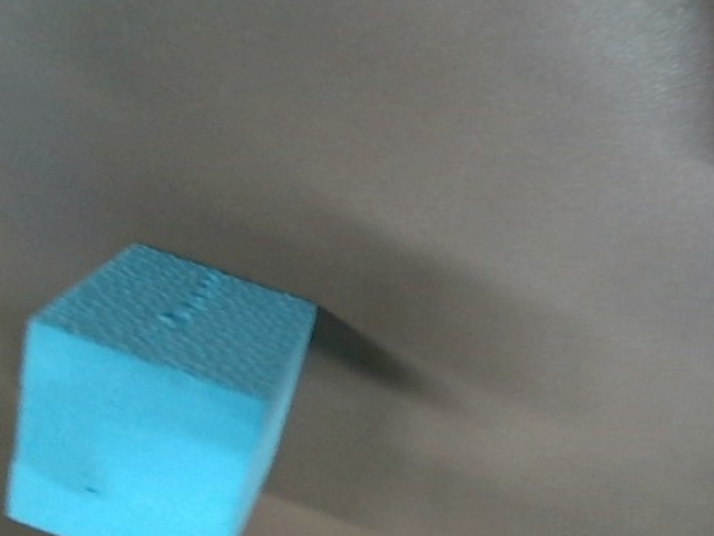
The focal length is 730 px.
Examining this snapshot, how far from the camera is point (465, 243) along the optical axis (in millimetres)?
206

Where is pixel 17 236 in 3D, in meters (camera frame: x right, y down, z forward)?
(-0.105, -0.010, 0.228)

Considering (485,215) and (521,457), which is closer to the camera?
(485,215)

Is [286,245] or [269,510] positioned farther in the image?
[269,510]

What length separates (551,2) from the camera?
7.14 inches

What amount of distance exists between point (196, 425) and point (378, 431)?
0.249ft

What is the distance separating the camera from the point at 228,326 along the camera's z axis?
195 millimetres

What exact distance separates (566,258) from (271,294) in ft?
0.283

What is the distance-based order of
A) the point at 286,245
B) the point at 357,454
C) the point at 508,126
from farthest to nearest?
the point at 357,454
the point at 286,245
the point at 508,126

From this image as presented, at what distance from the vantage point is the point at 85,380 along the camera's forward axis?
0.173 metres

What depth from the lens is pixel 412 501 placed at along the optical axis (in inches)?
9.43

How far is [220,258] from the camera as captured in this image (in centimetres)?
22.0

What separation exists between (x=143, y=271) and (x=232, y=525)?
0.075 meters

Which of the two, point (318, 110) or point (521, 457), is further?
point (521, 457)

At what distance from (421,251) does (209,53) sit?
3.14 inches

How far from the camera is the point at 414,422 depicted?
229mm

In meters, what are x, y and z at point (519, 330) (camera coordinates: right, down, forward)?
(0.048, 0.018, 0.212)

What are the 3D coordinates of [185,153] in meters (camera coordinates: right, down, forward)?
(-0.049, -0.033, 0.211)

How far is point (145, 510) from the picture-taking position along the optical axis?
184 millimetres

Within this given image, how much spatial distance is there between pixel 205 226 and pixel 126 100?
0.136 feet

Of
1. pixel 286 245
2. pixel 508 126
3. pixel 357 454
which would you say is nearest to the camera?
pixel 508 126

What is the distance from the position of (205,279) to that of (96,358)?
0.166ft

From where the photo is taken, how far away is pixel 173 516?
183 mm
